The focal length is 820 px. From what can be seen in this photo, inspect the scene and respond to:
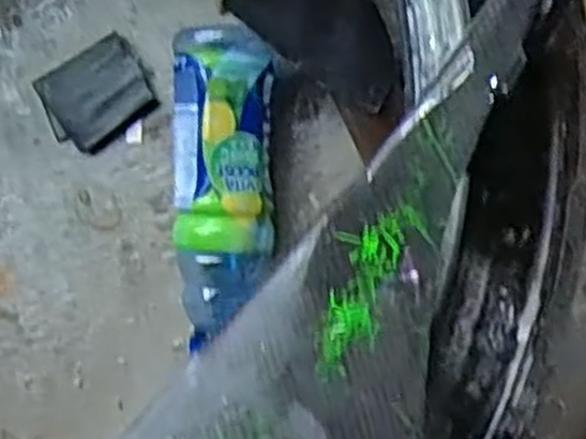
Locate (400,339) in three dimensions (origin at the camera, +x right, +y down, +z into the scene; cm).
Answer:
(3.2, 3.6, 24.1)

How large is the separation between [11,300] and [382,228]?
417 mm

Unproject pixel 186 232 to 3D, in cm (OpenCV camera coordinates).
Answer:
(-6.7, 0.9, 52.1)

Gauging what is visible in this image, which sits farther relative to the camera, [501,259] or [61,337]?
[61,337]

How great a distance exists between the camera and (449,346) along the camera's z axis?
29.4 centimetres

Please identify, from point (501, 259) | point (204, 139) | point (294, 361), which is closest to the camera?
point (294, 361)

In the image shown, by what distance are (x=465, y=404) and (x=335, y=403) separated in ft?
0.27

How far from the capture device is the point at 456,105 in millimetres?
245

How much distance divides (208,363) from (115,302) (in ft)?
1.17

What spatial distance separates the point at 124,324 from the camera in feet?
1.88

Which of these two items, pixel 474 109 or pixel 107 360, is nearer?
pixel 474 109

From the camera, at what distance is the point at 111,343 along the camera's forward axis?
1.882ft

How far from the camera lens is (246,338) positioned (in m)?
0.23

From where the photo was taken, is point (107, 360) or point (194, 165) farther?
point (107, 360)

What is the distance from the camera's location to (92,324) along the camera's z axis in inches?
22.68

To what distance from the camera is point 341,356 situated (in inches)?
9.18

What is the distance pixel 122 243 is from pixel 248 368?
0.36m

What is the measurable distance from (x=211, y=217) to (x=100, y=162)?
0.12 metres

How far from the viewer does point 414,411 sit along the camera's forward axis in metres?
0.24

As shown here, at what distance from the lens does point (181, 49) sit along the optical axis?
512mm

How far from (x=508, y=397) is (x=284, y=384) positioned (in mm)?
107

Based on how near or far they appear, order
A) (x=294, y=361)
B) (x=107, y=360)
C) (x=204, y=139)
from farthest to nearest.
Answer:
(x=107, y=360) > (x=204, y=139) > (x=294, y=361)

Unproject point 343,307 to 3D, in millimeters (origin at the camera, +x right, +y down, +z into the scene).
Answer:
(14, 25, 235)
